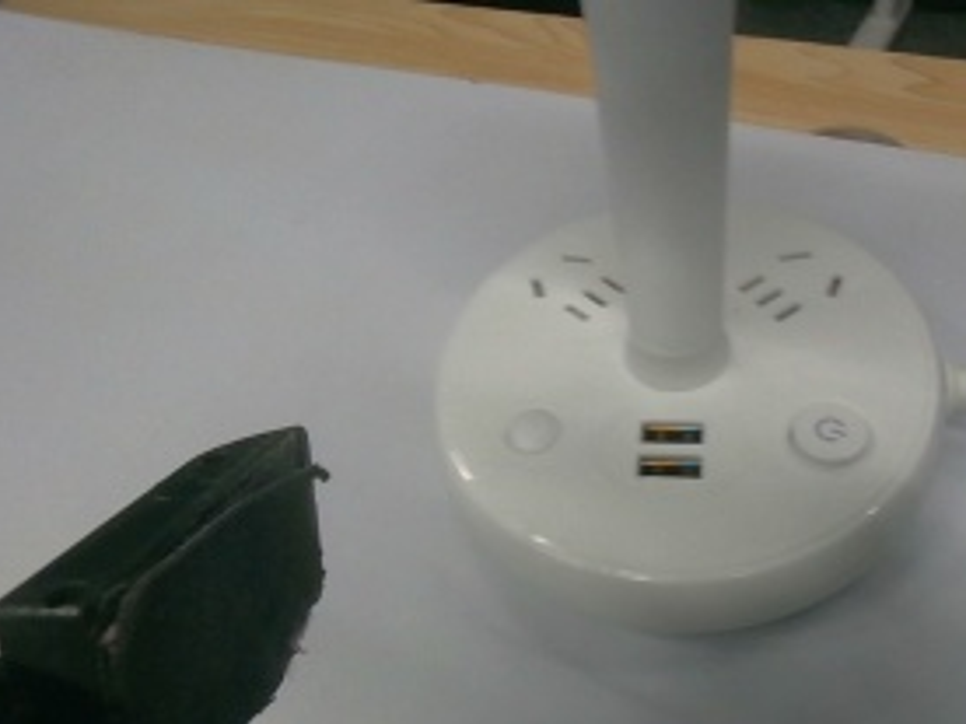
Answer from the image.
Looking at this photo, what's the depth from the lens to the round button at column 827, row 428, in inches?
6.2 inches
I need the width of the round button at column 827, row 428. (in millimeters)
16 millimeters
